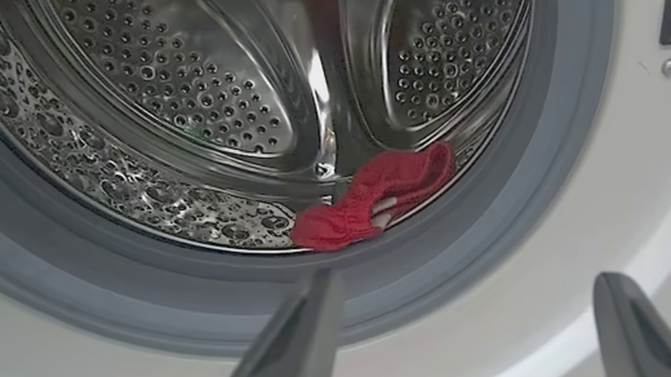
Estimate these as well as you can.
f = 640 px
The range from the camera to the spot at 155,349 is 324 mm.
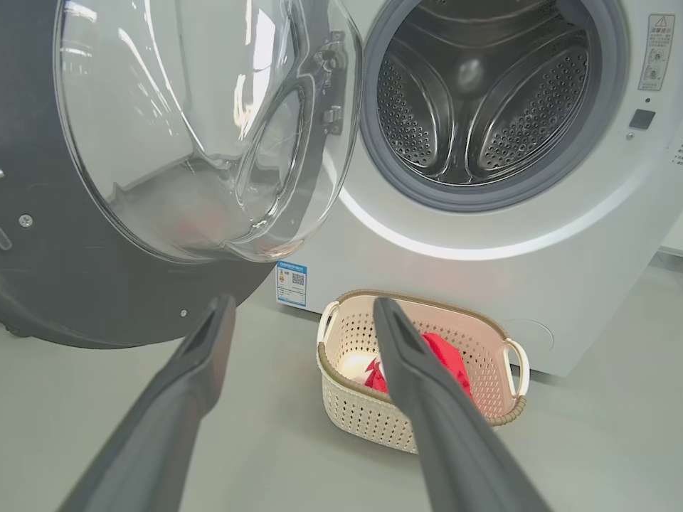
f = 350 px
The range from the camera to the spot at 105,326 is 226 mm.
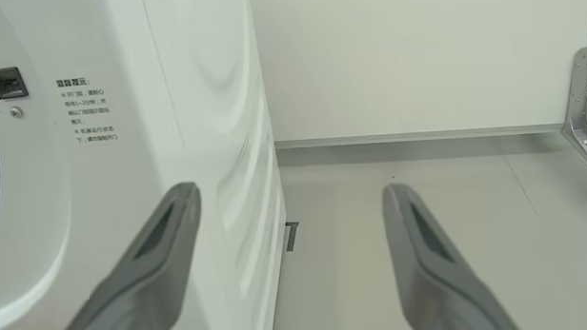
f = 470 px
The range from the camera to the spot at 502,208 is 833 mm.
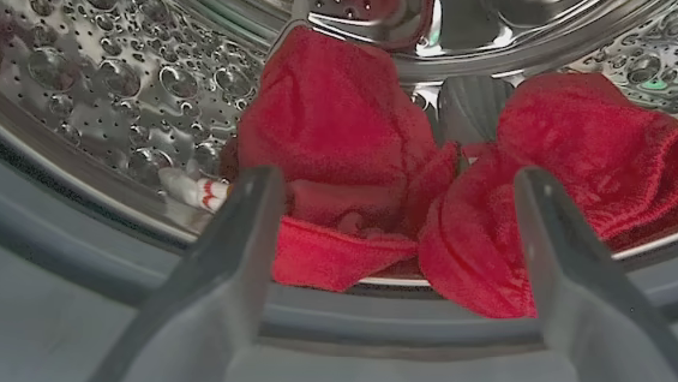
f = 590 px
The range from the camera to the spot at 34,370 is 156 mm.
